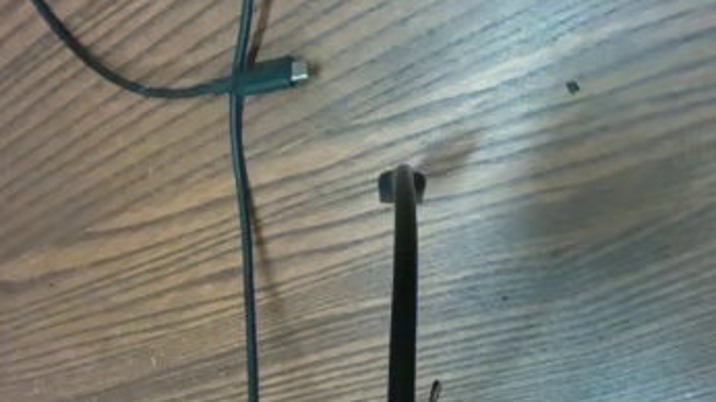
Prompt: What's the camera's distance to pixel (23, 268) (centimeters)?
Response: about 33.0 cm

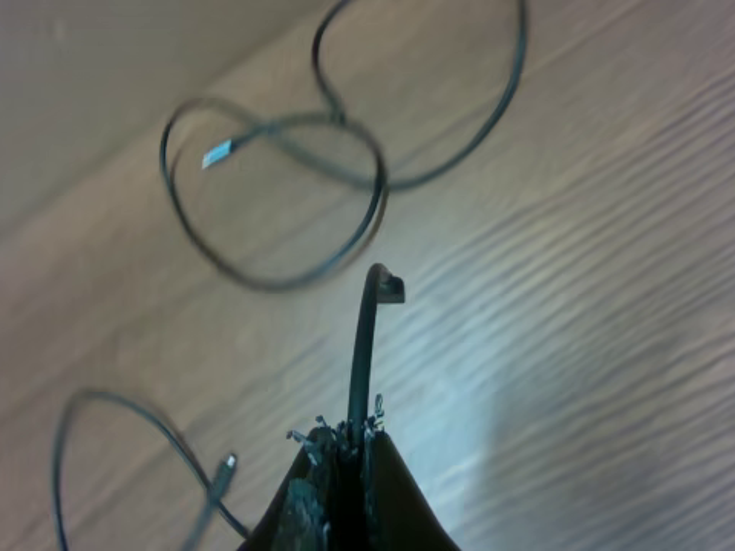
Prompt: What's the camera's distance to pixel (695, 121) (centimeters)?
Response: about 32.6 cm

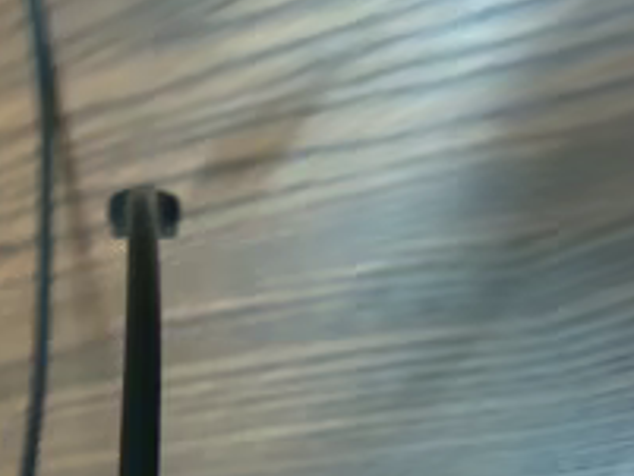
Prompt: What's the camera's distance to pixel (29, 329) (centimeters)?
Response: about 28.7 cm

